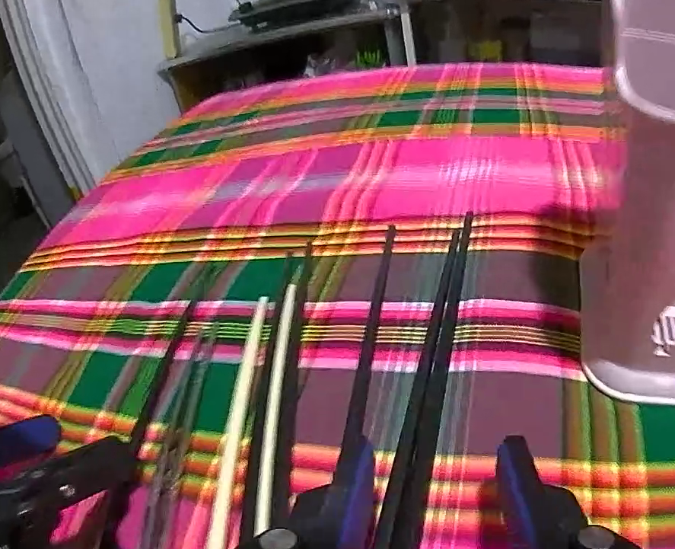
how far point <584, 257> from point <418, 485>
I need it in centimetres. 14.0
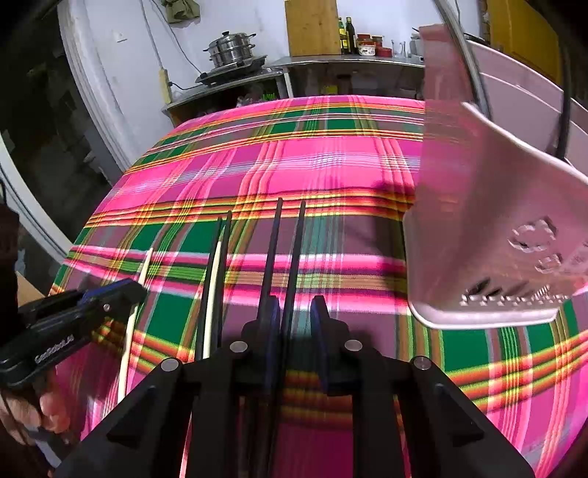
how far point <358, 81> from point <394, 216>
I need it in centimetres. 135.2
